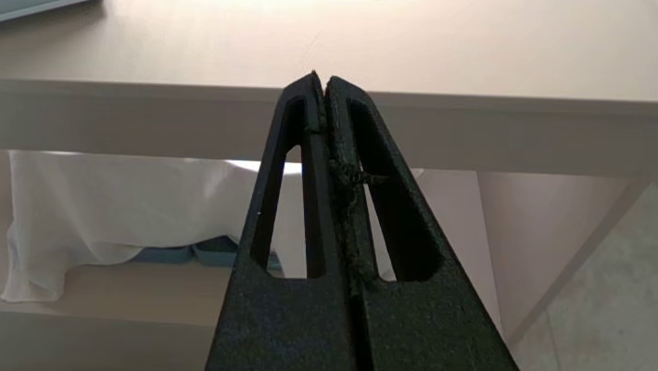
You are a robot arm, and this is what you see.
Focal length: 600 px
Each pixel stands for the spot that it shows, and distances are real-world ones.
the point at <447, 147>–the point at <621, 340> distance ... 1006 mm
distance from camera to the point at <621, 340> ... 1282 mm
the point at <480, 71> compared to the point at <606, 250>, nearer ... The point at <480, 71>
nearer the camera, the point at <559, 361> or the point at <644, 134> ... The point at <644, 134>
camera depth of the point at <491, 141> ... 463 mm
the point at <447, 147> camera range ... 468 mm
